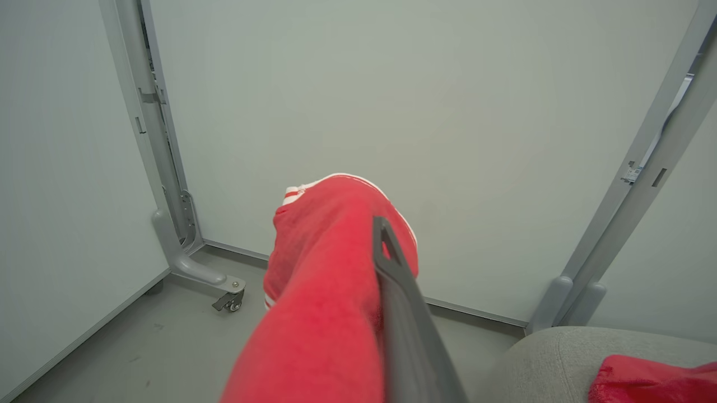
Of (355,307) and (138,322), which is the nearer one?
(355,307)

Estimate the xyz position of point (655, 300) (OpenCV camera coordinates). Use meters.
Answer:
(0.631, 0.212, 0.548)

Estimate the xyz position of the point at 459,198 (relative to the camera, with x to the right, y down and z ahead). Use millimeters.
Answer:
(209, -4, 568)

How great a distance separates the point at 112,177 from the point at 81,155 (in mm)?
70

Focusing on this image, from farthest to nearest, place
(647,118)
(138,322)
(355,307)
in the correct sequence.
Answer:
1. (138,322)
2. (647,118)
3. (355,307)

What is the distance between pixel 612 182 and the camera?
482mm

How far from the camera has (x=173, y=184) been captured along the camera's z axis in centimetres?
72.0

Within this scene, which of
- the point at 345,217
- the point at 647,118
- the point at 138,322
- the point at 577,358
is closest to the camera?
the point at 345,217

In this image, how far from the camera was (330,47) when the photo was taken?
19.57 inches

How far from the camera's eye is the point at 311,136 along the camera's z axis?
0.594m

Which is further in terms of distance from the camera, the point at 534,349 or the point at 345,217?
the point at 534,349

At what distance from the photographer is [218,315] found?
0.695 meters

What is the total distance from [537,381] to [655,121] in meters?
0.459

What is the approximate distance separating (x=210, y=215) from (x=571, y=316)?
3.103ft

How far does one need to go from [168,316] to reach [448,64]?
85.7cm

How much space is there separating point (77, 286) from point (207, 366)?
0.987 feet

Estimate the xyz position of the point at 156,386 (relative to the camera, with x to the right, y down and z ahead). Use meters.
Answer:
(-0.413, 0.380, 0.536)

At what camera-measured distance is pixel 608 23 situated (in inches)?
15.06

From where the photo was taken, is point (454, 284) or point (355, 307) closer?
point (355, 307)

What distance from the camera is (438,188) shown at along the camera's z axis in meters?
0.570

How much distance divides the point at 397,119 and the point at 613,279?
0.562 m

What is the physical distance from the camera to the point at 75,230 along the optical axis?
482 mm

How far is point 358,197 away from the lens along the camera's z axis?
12.0 cm
